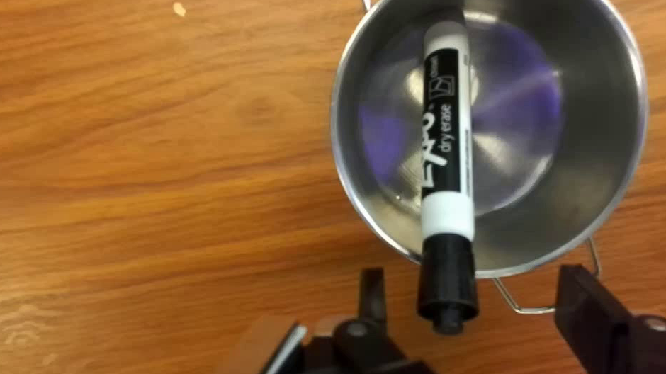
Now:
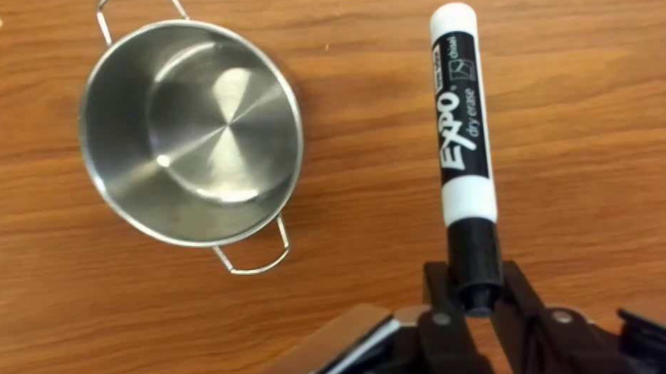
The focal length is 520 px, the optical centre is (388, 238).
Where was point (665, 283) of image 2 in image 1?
out of view
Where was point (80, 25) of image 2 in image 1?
[278, 6]
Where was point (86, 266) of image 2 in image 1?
[272, 312]
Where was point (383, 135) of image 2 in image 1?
[659, 121]
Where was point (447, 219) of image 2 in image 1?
moved
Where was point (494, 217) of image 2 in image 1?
moved
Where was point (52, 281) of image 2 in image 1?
[230, 332]
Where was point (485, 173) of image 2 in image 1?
moved
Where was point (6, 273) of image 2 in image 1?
[176, 324]
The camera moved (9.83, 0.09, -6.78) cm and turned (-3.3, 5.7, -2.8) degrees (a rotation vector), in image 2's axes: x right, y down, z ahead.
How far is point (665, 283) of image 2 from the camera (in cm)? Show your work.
Same point in image 1: out of view, so can't triangulate
Estimated depth ≈ 34.3 cm
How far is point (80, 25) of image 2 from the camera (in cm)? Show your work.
Same point in image 1: (278, 6)
Lens distortion: small
Without the rotation = (278, 6) rotated by (3.3, -5.7, 2.8) degrees = (232, -44)
Disparity in x = 232 - 80 = 152 px
Pixels from centre = 232 - 388 = -156 px
Depth = (focal length × move right - pixels from centre × move ahead) / disparity = (520 × 9.83 - (-156) × (-6.78)) / 152 = (5111.6 - 1057.68) / 152 = 4053.92 / 152 = 26.7 cm
